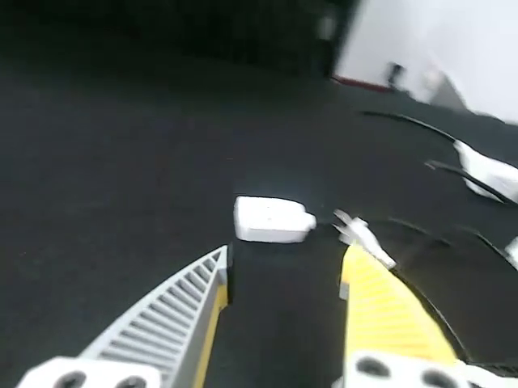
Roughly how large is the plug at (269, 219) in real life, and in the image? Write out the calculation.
Physical size ~ 6.3 cm
Edge pixels: (234, 218), (316, 222)
Size in pixels = sqrt((316 - 234)**2 + (222 - 218)**2) = 82 px
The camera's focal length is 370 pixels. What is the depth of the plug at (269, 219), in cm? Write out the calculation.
Depth = focal length * physical size / size in pixels = 370 * 6.3 / 82 = 28.4 cm
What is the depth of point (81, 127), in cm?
32.2
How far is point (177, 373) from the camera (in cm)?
7.8
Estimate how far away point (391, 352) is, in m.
0.084
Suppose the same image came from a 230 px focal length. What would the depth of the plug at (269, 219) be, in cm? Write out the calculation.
Depth = focal length * physical size / size in pixels = 230 * 6.3 / 82 = 17.7 cm
